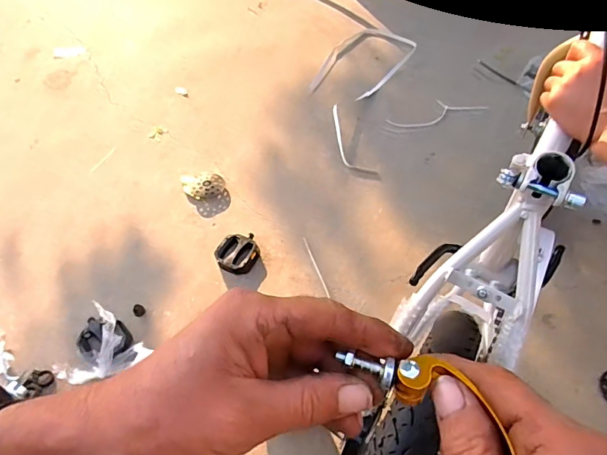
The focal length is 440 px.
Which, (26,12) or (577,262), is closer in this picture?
(577,262)

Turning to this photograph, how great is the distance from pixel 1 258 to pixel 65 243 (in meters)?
0.119

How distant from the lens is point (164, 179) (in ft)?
3.169

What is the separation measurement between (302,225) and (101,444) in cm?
71.2

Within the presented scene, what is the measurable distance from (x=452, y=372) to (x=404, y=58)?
1.186 m

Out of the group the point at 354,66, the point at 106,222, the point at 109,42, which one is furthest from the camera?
the point at 109,42

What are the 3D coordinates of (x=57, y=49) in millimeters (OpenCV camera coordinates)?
(-736, -531, 1304)

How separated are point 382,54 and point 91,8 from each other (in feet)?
3.406

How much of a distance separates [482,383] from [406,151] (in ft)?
2.871

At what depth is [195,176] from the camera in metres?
0.953

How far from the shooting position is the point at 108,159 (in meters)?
1.014

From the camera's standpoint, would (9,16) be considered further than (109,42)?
Yes

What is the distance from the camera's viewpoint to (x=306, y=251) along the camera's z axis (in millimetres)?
854

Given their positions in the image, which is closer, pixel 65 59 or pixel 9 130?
pixel 9 130

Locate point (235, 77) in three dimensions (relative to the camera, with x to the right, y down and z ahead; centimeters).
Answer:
(-18.7, -41.2, 119.8)

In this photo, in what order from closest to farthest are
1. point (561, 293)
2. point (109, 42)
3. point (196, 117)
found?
point (561, 293) → point (196, 117) → point (109, 42)

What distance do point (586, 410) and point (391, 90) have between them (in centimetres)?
82.9

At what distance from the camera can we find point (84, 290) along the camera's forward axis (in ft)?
2.633

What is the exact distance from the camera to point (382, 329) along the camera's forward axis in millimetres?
214

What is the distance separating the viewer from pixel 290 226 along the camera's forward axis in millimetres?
890

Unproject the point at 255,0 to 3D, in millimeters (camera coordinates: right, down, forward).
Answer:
(-164, -776, 1493)

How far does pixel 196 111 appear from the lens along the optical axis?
1.120 meters

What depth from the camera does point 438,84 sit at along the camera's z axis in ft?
3.808
